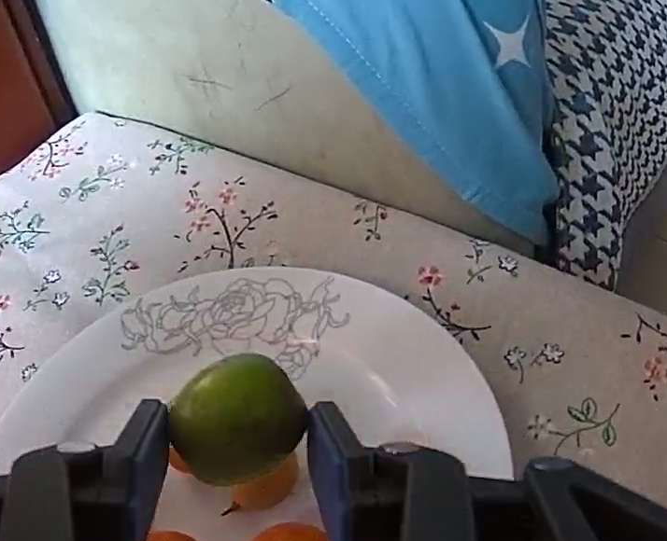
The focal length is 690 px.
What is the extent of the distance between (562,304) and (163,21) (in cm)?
24.5

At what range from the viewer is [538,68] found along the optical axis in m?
0.278

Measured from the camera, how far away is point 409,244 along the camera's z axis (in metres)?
0.309

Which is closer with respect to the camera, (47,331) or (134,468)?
(134,468)

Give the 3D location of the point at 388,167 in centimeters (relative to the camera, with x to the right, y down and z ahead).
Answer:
(2.6, -4.7, 31.7)

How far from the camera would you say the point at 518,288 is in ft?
0.936

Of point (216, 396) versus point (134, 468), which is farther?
point (216, 396)

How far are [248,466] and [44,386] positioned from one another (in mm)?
178

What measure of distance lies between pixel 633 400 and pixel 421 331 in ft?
0.287

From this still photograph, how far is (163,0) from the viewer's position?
0.336 metres

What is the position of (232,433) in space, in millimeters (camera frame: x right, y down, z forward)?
(-19, 32, 133)

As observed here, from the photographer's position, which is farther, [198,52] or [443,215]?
[198,52]

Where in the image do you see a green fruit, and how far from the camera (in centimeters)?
[239, 419], 13.3 centimeters

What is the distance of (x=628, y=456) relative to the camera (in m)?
0.230

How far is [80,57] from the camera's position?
423 mm

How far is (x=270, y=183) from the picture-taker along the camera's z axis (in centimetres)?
35.2

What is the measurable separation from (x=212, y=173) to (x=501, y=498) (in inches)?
11.87

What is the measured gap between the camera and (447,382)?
25.0 cm
